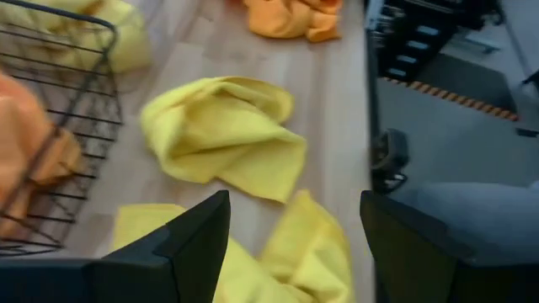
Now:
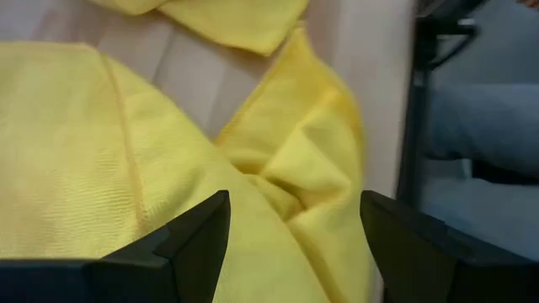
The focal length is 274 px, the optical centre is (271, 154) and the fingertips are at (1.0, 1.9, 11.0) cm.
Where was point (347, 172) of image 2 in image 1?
[343, 280]
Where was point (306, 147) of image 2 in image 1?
[315, 263]
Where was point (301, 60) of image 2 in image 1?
[304, 202]
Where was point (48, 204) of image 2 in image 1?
out of view
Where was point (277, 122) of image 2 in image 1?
[295, 246]
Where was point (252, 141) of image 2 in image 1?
[282, 260]
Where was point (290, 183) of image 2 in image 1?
[310, 289]
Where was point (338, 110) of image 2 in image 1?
[331, 236]
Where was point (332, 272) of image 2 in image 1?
out of view
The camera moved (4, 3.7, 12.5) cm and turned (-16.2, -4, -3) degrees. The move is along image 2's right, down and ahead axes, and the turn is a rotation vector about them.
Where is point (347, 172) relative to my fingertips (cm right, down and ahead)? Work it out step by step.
In image 1: (343, 280)
Lens distortion: small, but the point shifts too little to triangulate reliably
Depth ≈ 15.8 cm
Right of the camera = (x − centre x) × depth ÷ focal length = (347 − 271) × 15.8 ÷ 274 = 4.4 cm
Down from the camera = (y − centre y) × depth ÷ focal length = (172 − 154) × 15.8 ÷ 274 = 1.0 cm
Offset = (right, down, depth) − fingertips = (4.4, 1.0, 15.8) − (1.0, 1.9, 11.0) = (3.4, -0.9, 4.8) cm
Between the fingers? no
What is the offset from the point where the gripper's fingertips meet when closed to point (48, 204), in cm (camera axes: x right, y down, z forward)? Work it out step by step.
In image 1: out of view, so can't triangulate
Depth ≈ 14.4 cm
Right of the camera ≈ -11.9 cm
Down from the camera ≈ 2.7 cm
Offset = (right, down, depth) − fingertips = (-11.9, 2.7, 14.4) − (1.0, 1.9, 11.0) = (-12.9, 0.8, 3.4) cm
Between the fingers? no
